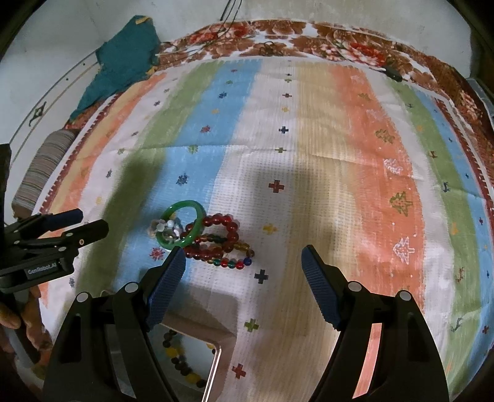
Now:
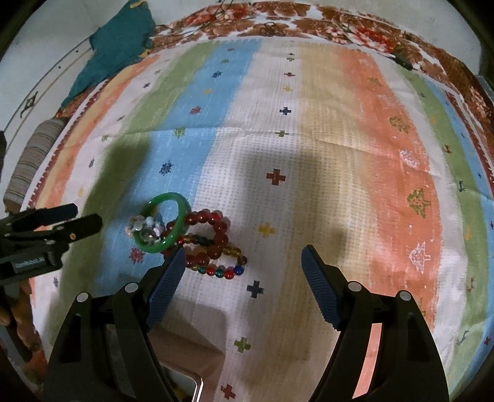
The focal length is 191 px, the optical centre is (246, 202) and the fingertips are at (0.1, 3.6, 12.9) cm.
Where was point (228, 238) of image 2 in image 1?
[239, 236]
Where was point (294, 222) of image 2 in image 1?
[292, 222]
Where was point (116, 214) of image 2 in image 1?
[137, 218]
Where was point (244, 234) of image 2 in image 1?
[252, 232]
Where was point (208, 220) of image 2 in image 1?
[221, 222]
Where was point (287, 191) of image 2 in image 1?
[286, 198]
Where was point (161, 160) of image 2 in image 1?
[177, 173]
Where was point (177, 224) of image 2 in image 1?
[195, 226]
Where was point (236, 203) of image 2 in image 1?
[244, 208]
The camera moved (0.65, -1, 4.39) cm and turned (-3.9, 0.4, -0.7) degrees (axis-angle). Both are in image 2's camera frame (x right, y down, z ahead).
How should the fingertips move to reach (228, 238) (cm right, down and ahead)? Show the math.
In image 1: (239, 236)
Lens distortion: small
Without the rotation = (239, 236) rotated by (3.9, -0.4, 0.7) degrees = (237, 223)
Parallax in y = 223 - 238 = -15 px
Pixels from centre = 223 - 202 = 21 px
Depth = (focal length × move down - pixels from centre × move ahead) / parallax = (191 × (-1) - 21 × 4.39) / (-15) = (-191 - 92.19) / (-15) = -283.19 / (-15) = 18.9 cm
Right of the camera = (x - centre x) × depth / focal length = (228 - 246) × 18.9 / 191 = -1.8 cm
Down from the camera = (y - centre y) × depth / focal length = (238 - 202) × 18.9 / 191 = 3.6 cm
Offset = (right, down, depth) - fingertips = (-1.8, 3.6, 18.9) - (0.1, 3.6, 12.9) = (-1.9, 0.0, 6.0) cm
Between the fingers? no
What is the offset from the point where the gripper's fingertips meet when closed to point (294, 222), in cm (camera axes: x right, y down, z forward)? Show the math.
In image 1: (292, 222)
Lens distortion: small
Without the rotation = (292, 222) rotated by (3.9, -0.4, 0.7) degrees = (290, 209)
Parallax in y = 209 - 222 = -13 px
Pixels from centre = 209 - 202 = 7 px
Depth = (focal length × move down - pixels from centre × move ahead) / parallax = (191 × (-1) - 7 × 4.39) / (-13) = (-191 - 30.73) / (-13) = -221.73 / (-13) = 17.1 cm
Right of the camera = (x - centre x) × depth / focal length = (294 - 246) × 17.1 / 191 = 4.3 cm
Down from the camera = (y - centre y) × depth / focal length = (222 - 202) × 17.1 / 191 = 1.8 cm
Offset = (right, down, depth) - fingertips = (4.3, 1.8, 17.1) - (0.1, 3.6, 12.9) = (4.2, -1.8, 4.2) cm
Between the fingers? no
